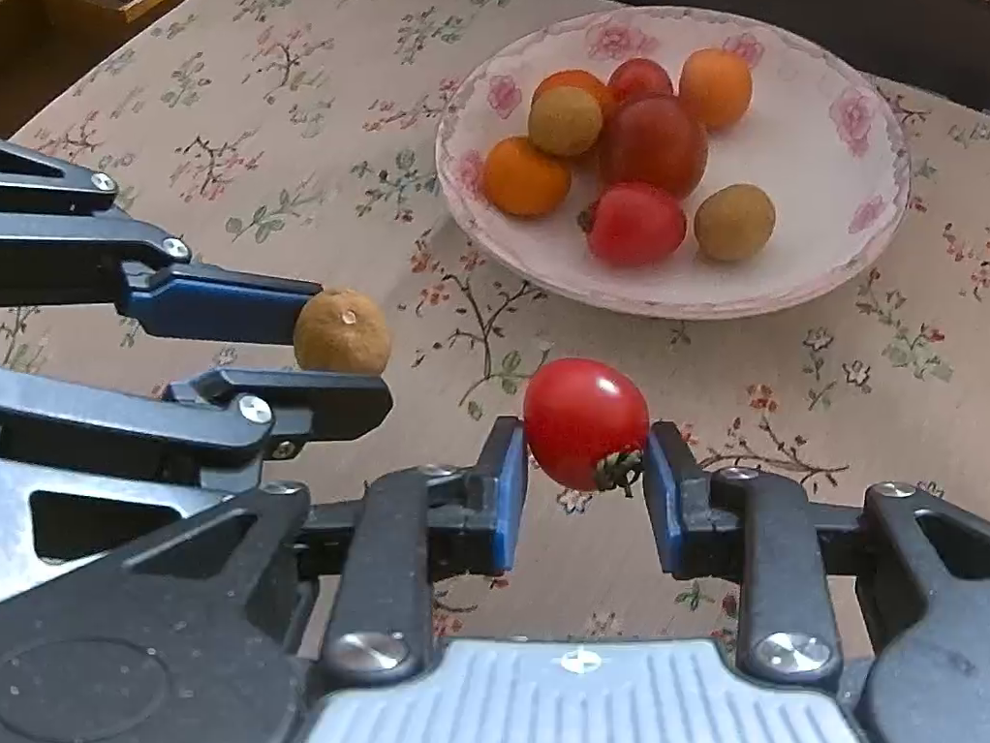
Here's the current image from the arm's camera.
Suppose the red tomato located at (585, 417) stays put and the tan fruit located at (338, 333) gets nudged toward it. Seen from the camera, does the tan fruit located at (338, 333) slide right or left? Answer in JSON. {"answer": "right"}
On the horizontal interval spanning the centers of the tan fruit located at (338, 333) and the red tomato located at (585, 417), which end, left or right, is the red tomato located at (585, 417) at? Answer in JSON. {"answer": "right"}
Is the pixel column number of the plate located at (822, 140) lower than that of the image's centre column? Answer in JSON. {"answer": "no"}
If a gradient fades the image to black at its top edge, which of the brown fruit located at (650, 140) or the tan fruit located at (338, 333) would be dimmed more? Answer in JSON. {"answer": "the brown fruit"}
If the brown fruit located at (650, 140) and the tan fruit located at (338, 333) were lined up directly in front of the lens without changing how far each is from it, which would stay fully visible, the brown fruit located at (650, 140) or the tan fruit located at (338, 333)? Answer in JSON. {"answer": "the tan fruit"}
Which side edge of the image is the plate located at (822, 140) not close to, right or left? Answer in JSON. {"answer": "left"}
